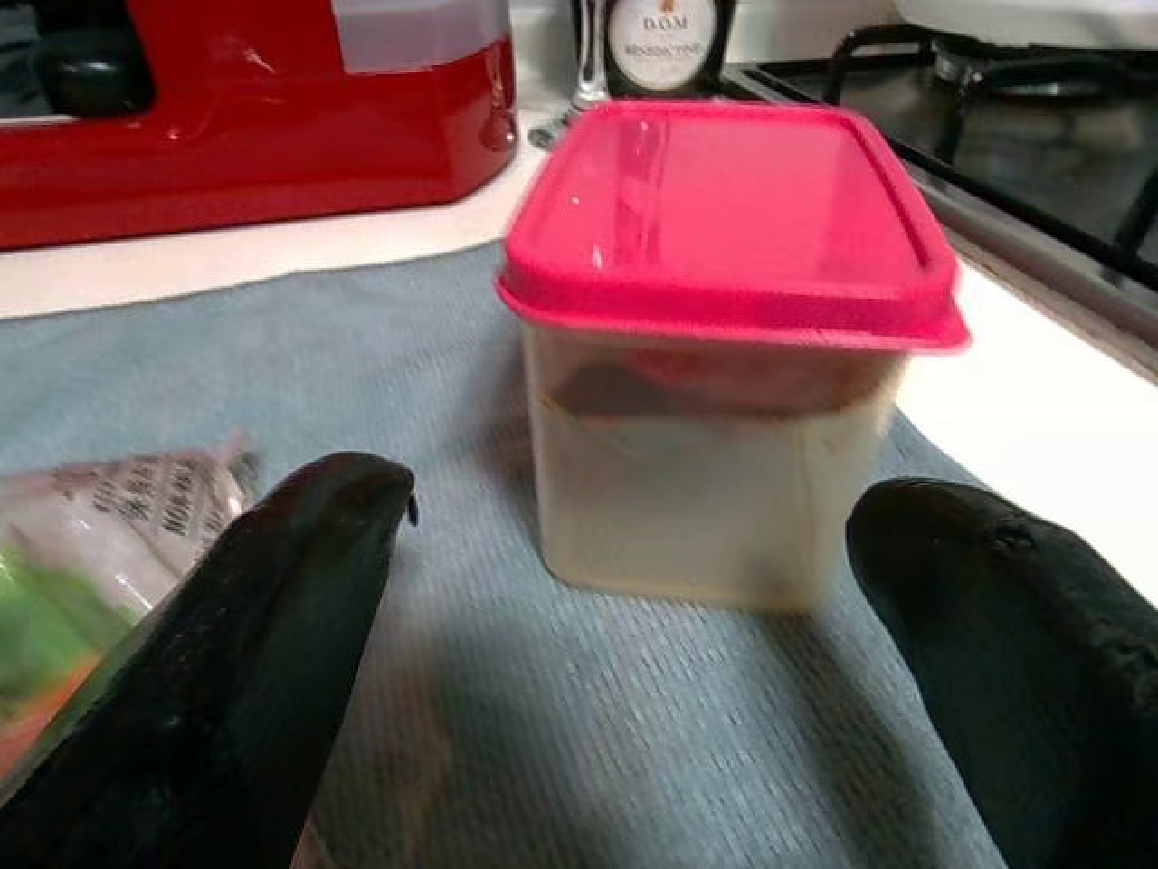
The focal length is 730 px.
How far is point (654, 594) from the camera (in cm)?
12.8
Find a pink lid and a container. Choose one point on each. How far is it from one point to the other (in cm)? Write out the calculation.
Pink lid: pixel (717, 221), depth ≈ 11.2 cm
Container: pixel (726, 276), depth ≈ 9.3 cm
Gap in the image plane ≈ 1.3 cm
Depth gap = 11.2 - 9.3 = 1.9 cm
Straight-line distance = √(gap in the image plane² + depth gap²) = √(1.3² + 1.9²) = 2.3 cm
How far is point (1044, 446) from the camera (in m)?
0.173
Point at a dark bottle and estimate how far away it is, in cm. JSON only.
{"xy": [664, 46], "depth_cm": 38.8}
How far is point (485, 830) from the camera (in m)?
0.100
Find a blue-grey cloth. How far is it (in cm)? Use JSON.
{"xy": [536, 723], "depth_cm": 11.1}
